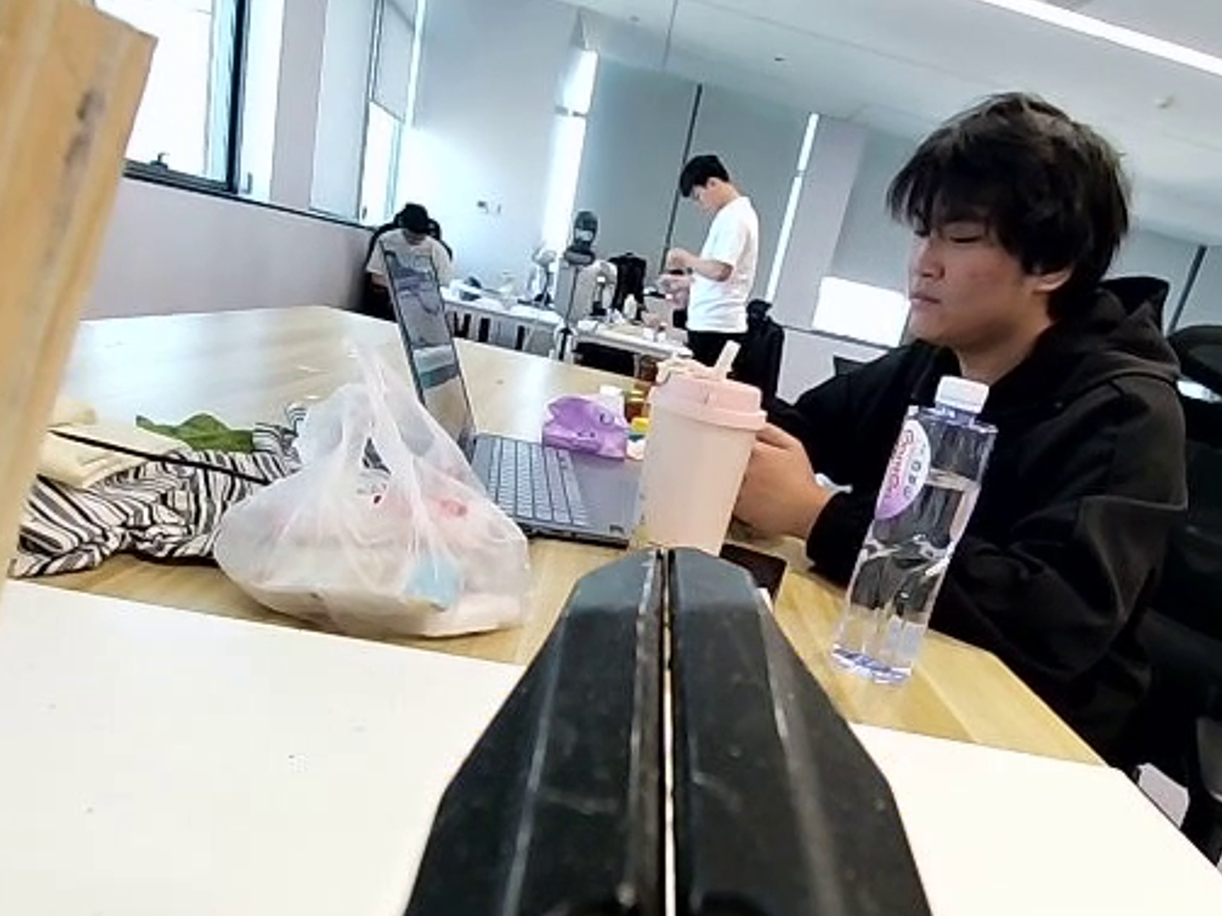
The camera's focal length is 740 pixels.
In reality, the bottle located at 943,445 is 2 in wide.
Depth-wise, of the cup located at 705,421 and the plastic bag located at 382,538, the nearer is the plastic bag.
The distance from the camera to the bottle located at 943,445 is 20 in.
End to end, the bottle located at 943,445 spans about 9 in.
